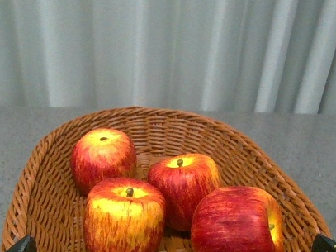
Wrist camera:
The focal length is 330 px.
Looking down the gripper's axis, the fingertips are behind the wicker basket at (x=44, y=173) by 8.1 inches.
With respect to the gripper tips, the lateral displacement of the wicker basket at (x=44, y=173) is 4.0 inches left.
